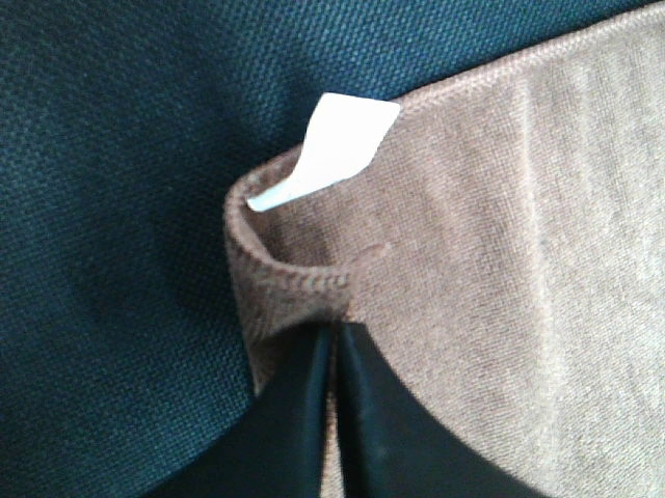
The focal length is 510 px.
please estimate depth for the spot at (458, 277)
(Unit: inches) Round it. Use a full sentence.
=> The distance between the lens and the spot at (458, 277) is 6 in.
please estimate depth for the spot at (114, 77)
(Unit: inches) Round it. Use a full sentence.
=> The distance between the lens and the spot at (114, 77) is 5 in.
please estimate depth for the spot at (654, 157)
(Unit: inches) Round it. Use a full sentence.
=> The distance between the lens and the spot at (654, 157) is 7 in.
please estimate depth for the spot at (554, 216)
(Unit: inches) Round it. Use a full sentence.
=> The distance between the lens and the spot at (554, 216) is 6 in.
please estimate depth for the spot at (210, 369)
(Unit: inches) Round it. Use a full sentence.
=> The distance between the lens and the spot at (210, 369) is 5 in.
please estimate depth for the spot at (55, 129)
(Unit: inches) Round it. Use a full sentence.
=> The distance between the lens and the spot at (55, 129) is 4 in.
